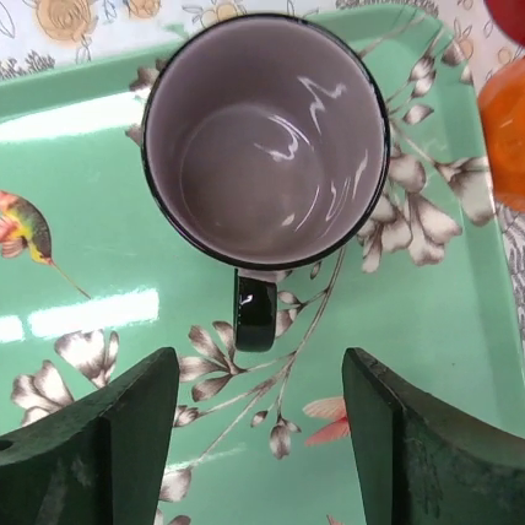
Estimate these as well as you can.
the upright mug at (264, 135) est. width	0.086 m
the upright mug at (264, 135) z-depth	0.230 m
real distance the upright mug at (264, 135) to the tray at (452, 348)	0.159 m
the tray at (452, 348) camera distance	0.276 m
